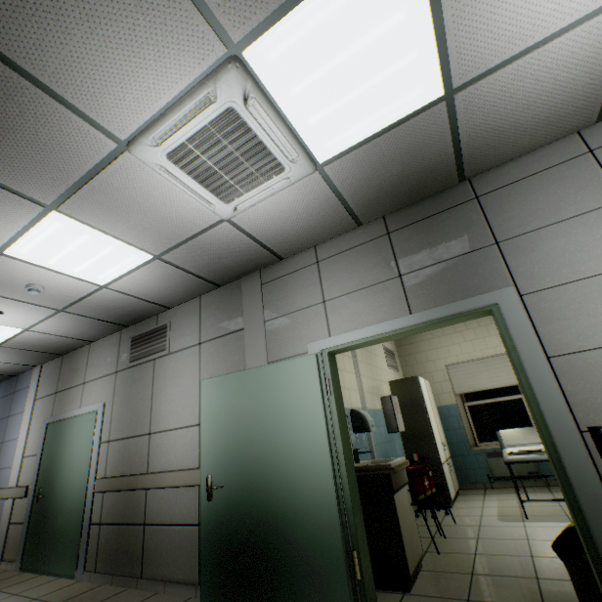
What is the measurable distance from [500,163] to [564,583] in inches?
137

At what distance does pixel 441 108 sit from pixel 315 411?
261 centimetres

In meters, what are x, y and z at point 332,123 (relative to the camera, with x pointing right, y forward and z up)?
(0.22, 2.21, 1.24)

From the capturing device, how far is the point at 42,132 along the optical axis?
2.00 m

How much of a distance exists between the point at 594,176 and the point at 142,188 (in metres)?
3.52

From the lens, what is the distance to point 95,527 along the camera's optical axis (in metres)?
4.10

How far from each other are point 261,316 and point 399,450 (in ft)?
12.1

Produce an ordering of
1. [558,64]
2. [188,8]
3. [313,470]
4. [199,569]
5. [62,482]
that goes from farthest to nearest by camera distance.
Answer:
[62,482] → [199,569] → [313,470] → [558,64] → [188,8]

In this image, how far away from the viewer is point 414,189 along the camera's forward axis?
2.93 meters

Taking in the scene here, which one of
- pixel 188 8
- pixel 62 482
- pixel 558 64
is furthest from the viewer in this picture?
pixel 62 482

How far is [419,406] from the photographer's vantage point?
223 inches

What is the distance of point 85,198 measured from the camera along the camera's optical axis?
2536 millimetres

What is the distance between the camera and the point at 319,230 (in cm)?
332

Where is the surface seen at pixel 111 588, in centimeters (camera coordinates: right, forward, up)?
(-217, 354, -330)

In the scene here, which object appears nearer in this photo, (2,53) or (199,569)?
(2,53)

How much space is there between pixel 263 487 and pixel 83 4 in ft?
11.4

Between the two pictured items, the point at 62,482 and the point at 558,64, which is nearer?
the point at 558,64

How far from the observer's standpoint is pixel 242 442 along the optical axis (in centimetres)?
309

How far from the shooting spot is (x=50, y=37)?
1.57 metres

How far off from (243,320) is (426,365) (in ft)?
17.0

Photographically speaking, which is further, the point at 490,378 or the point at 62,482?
the point at 490,378

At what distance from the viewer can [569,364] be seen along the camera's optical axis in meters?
2.17

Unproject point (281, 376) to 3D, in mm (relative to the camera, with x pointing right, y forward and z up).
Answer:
(-192, 3144, -764)
